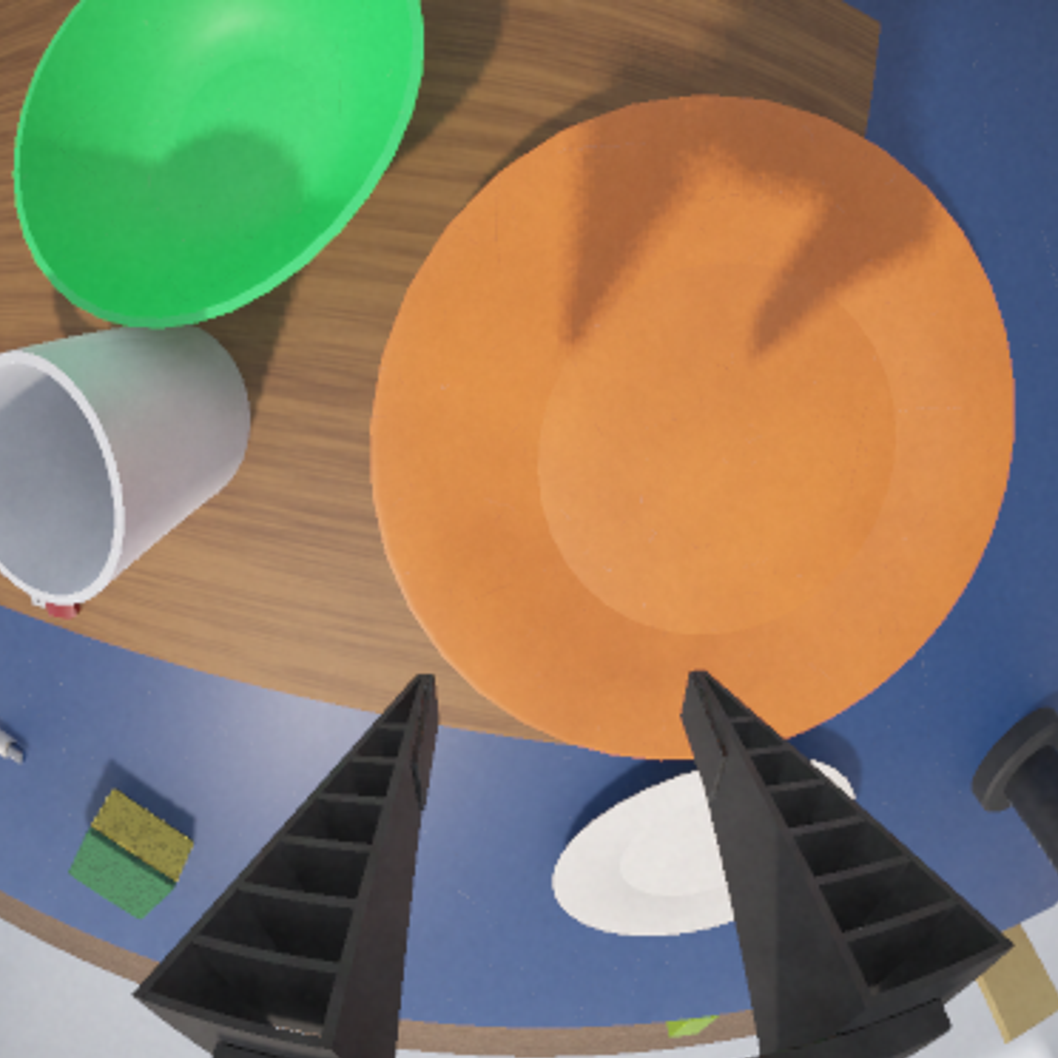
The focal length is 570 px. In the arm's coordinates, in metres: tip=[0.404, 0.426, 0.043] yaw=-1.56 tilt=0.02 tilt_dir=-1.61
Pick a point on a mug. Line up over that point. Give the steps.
Mug: at (52, 459)
Where the gripper would land: (542, 538)
Error right in the image ≈ -0.175 m
Error up in the image ≈ 0.048 m
Image right, in the arm's axes = (cos(yaw), sin(yaw)) = (cos(-1.56), sin(-1.56)) = (0.011, -1.000)
Image up, in the arm's axes = (-sin(yaw), cos(yaw)) = (1.000, 0.011)
Move = error right × image right + error up × image up = -0.175 × (0.011, -1.000) + 0.048 × (1.000, 0.011) = (0.046, 0.176) m
New position = tip + move = (0.404, 0.426) + (0.046, 0.176) = (0.450, 0.602) m
Length of the move = √(0.046² + 0.176²) = 0.182 m
Already lined up (within 0.02 m)? 0.182 ≥ 0.02, so no
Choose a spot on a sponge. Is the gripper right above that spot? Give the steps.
Sponge: at (132, 857)
Where the gripper would land: (542, 538)
Error right in the image ≈ -0.245 m
Error up in the image ≈ -0.194 m
Image right, in the arm's axes = (cos(yaw), sin(yaw)) = (cos(-1.56), sin(-1.56)) = (0.011, -1.000)
Image up, in the arm's axes = (-sin(yaw), cos(yaw)) = (1.000, 0.011)
Move = error right × image right + error up × image up = -0.245 × (0.011, -1.000) + (-0.194) × (1.000, 0.011) = (-0.197, 0.243) m
New position = tip + move = (0.404, 0.426) + (-0.197, 0.243) = (0.207, 0.669) m
Length of the move = √((-0.197)² + 0.243²) = 0.313 m
Lined up (within 0.02 m)? 0.313 ≥ 0.02, so no
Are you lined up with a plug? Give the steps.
Plug: at (4, 743)
Where the gripper would land: (542, 538)
Error right in the image ≈ -0.357 m
Error up in the image ≈ -0.143 m
Image right, in the arm's axes = (cos(yaw), sin(yaw)) = (cos(-1.56), sin(-1.56)) = (0.011, -1.000)
Image up, in the arm's axes = (-sin(yaw), cos(yaw)) = (1.000, 0.011)
Move = error right × image right + error up × image up = -0.357 × (0.011, -1.000) + (-0.143) × (1.000, 0.011) = (-0.147, 0.355) m
New position = tip + move = (0.404, 0.426) + (-0.147, 0.355) = (0.257, 0.781) m
Length of the move = √((-0.147)² + 0.355²) = 0.384 m
Lined up (within 0.02 m)? 0.384 ≥ 0.02, so no
